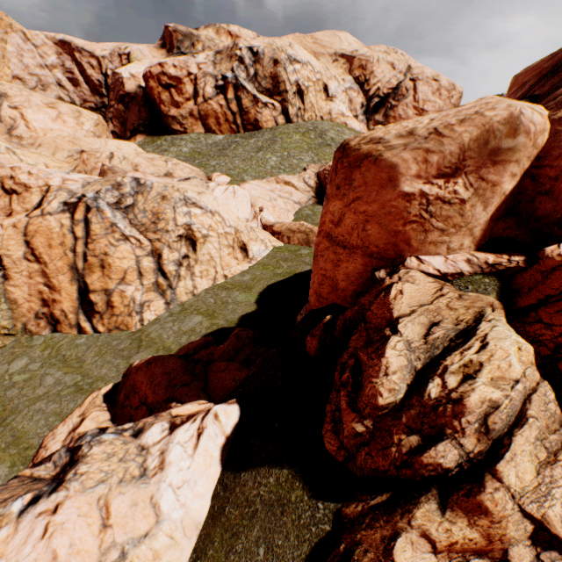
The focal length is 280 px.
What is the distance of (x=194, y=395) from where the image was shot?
971 cm

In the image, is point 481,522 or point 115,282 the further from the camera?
point 115,282

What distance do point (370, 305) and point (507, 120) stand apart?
3.87 m

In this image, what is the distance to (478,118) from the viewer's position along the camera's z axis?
4902 millimetres

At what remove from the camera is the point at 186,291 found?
1802 cm

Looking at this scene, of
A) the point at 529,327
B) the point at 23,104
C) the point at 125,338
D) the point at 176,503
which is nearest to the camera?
the point at 529,327

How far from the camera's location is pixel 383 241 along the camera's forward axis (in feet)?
18.0

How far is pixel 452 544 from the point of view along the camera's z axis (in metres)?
3.29

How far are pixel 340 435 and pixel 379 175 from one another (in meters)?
4.77

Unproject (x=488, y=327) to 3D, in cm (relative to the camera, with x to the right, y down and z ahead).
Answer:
(309, 70, 418)

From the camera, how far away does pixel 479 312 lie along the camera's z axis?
4723 millimetres

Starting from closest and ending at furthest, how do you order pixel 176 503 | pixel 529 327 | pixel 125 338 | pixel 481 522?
pixel 481 522, pixel 529 327, pixel 176 503, pixel 125 338

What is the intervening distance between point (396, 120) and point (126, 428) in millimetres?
79504

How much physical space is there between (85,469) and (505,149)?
9269 mm

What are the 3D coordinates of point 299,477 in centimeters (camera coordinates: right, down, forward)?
(32, 333, 477)

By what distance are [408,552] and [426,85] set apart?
276 feet

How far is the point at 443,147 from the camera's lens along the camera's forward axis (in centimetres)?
498

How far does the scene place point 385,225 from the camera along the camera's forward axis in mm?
5426

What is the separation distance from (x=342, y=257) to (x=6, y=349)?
19.5 m

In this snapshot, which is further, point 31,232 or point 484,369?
point 31,232

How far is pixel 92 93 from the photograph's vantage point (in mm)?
62312

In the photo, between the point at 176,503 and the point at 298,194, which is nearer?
the point at 176,503

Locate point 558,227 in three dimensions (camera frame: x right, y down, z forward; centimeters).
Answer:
(493, -94, 498)
